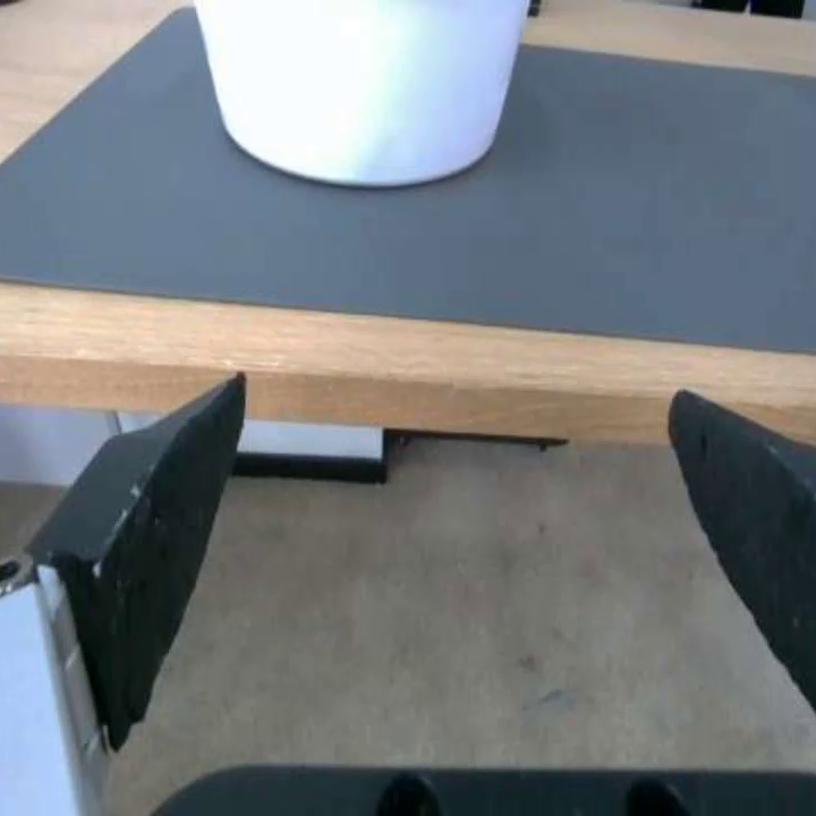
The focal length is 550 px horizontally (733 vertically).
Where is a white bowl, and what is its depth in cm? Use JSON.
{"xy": [343, 92], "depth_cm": 28.7}
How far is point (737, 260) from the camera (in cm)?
31.5
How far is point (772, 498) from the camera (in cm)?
9.4
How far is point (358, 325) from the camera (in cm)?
25.2
